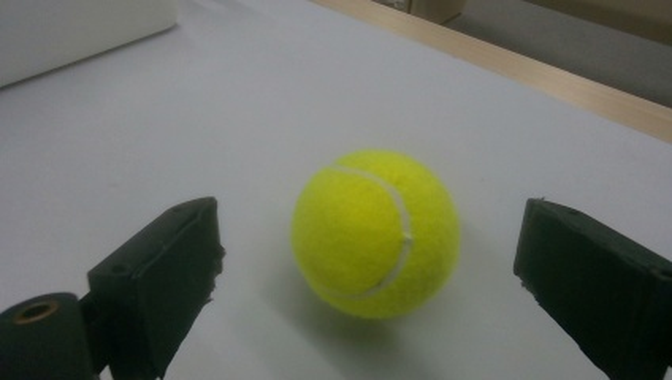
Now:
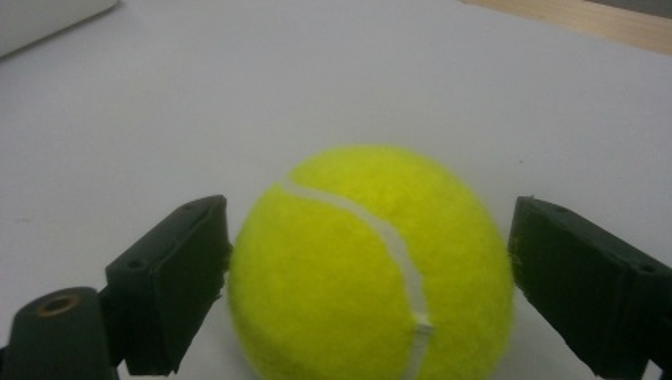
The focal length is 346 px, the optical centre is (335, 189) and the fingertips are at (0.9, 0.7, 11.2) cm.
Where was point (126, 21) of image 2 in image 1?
[180, 40]
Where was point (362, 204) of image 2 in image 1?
[381, 177]
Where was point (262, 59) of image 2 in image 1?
[293, 82]
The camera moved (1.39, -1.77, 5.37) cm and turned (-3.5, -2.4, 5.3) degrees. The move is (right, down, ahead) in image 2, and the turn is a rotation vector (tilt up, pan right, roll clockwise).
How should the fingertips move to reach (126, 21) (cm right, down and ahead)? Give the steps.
Match in image 1: (180, 40)
Lens distortion: small
With the camera's turn undone = (180, 40) rotated by (3.5, 2.4, -5.3) degrees = (179, 32)
Parallax in x = 179 - 126 = 53 px
Pixels from centre = 179 - 335 = -156 px
Depth = (focal length · move right - pixels from centre · move ahead) / parallax = (346 · 1.39 - (-156) · 5.37) / 53 = (480.94 - (-837.72)) / 53 = 1318.66 / 53 = 24.9 cm
Right of the camera ≈ -15.3 cm
Down from the camera ≈ -12.3 cm
From the fingertips = (right, down, depth) - fingertips = (-15.3, -12.3, 24.9) - (0.9, 0.7, 11.2) = (-16.2, -13.0, 13.7) cm
Between the fingers? no
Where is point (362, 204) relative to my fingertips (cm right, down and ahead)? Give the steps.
Match in image 1: (381, 177)
Lens distortion: small
With the camera's turn undone = (381, 177) rotated by (3.5, 2.4, -5.3) degrees = (394, 151)
Parallax in y = 151 - 204 = -53 px
Pixels from centre = 151 - 189 = -38 px
Depth = (focal length · move down - pixels from centre · move ahead) / parallax = (346 · (-1.77) - (-38) · 5.37) / (-53) = (-612.42 - (-204.06)) / (-53) = -408.36 / (-53) = 7.7 cm
Right of the camera = (x - centre x) · depth / focal length = (362 - 335) · 7.7 / 346 = 0.6 cm
Down from the camera = (y - centre y) · depth / focal length = (204 - 189) · 7.7 / 346 = 0.3 cm
From the fingertips = (right, down, depth) - fingertips = (0.6, 0.3, 7.7) - (0.9, 0.7, 11.2) = (-0.3, -0.4, -3.5) cm
Between the fingers? maybe
